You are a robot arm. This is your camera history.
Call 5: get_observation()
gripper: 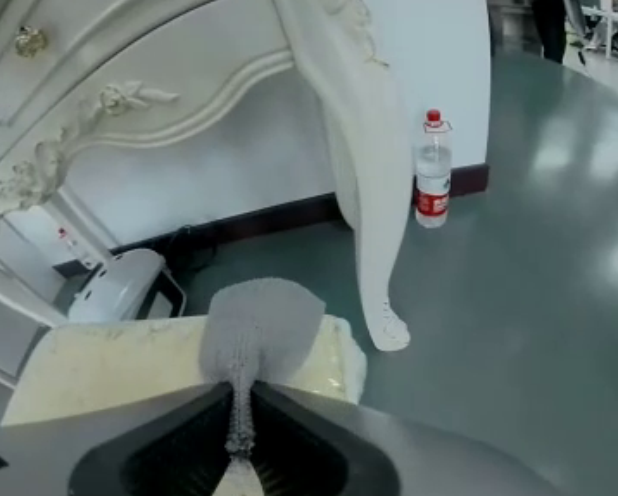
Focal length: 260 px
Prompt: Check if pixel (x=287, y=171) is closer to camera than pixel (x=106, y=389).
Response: No

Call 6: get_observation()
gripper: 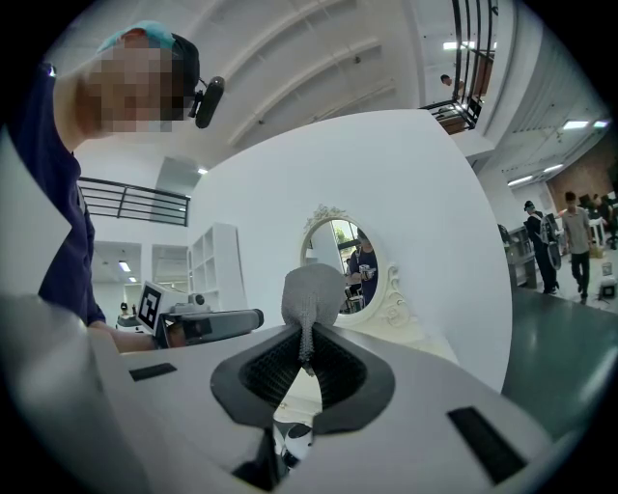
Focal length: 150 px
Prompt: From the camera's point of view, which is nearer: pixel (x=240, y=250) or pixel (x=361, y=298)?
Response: Pixel (x=361, y=298)

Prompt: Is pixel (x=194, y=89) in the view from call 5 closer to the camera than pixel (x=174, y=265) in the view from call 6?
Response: Yes

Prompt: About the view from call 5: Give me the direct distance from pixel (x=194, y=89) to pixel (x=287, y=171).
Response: 57 cm

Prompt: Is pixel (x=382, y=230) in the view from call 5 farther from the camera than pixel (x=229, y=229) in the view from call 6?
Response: No

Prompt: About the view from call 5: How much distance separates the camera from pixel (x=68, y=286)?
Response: 94 cm

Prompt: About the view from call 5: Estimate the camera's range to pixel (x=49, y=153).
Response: 20 cm

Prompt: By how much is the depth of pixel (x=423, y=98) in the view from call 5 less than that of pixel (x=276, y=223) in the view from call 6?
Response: 46 cm

